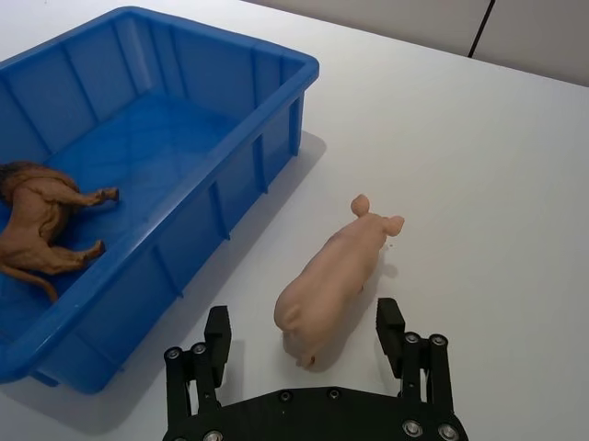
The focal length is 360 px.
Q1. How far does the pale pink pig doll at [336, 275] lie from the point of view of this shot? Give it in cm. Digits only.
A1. 16.6

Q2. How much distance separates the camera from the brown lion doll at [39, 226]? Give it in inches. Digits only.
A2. 7.8

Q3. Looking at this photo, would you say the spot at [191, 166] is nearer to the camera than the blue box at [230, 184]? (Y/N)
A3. N

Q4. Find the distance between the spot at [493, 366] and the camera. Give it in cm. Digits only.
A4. 18.9

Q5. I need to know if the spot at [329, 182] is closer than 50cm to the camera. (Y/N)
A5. Y

